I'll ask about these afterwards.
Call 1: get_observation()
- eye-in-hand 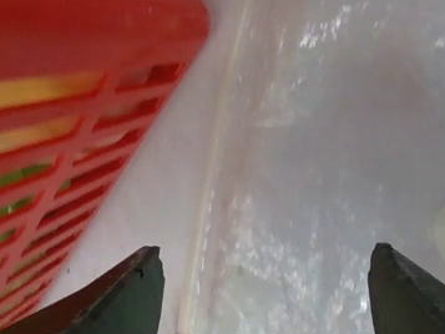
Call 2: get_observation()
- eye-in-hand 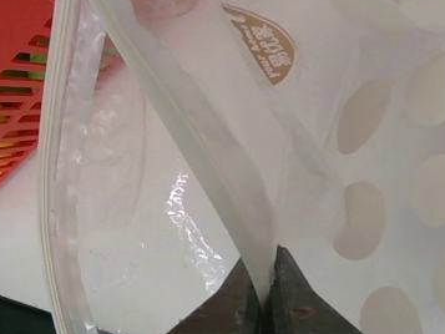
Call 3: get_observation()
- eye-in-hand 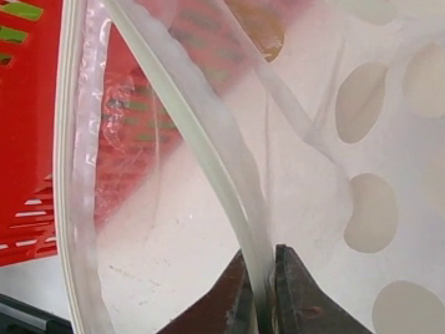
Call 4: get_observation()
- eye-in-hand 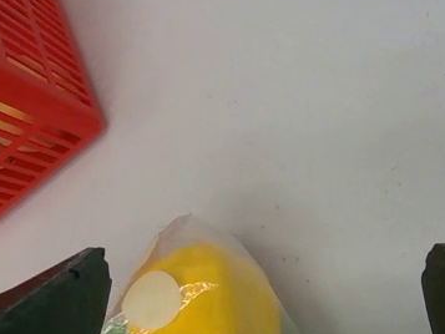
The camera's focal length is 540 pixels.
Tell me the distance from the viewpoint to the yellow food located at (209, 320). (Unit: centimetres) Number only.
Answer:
25.7
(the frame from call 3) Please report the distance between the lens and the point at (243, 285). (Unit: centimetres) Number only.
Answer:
11.1
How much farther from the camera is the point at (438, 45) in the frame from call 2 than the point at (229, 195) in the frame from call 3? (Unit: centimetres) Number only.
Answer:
19.1
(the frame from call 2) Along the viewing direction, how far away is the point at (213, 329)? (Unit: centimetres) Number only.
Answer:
8.6
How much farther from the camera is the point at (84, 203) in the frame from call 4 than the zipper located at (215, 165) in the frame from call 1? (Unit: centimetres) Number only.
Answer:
24.5
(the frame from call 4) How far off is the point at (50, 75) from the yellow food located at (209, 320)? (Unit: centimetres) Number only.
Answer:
25.7
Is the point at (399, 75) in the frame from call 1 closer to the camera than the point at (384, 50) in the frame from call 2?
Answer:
Yes.
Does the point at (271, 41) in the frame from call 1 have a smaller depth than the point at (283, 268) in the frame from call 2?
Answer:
No.
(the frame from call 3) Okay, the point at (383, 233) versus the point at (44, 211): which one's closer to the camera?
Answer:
point at (383, 233)
